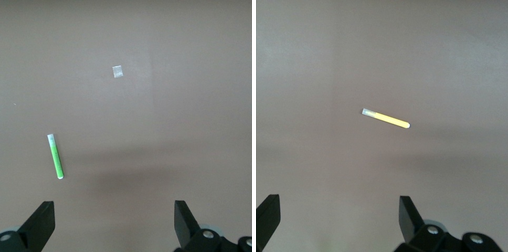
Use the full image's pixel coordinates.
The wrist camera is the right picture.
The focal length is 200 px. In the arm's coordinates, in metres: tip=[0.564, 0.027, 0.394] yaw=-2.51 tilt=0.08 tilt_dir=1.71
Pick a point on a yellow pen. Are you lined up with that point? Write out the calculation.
Yellow pen: at (386, 119)
Spot straight below the gripper: (355, 121)
Offset right in the picture ≈ 0.081 m
Offset up in the picture ≈ 0.007 m
Picture right, in the arm's axes = (cos(yaw), sin(yaw)) = (cos(-2.51), sin(-2.51)) = (-0.807, -0.590)
Picture up, in the arm's axes = (-sin(yaw), cos(yaw)) = (0.590, -0.807)
Move = offset right × picture right + offset up × picture up = 0.081 × (-0.807, -0.590) + 0.007 × (0.590, -0.807) = (-0.061, -0.053) m
New position = tip + move = (0.564, 0.027) + (-0.061, -0.053) = (0.503, -0.026) m
Length of the move = √((-0.061)² + (-0.053)²) = 0.081 m
Lined up (within 0.02 m)? 0.081 ≥ 0.02, so no
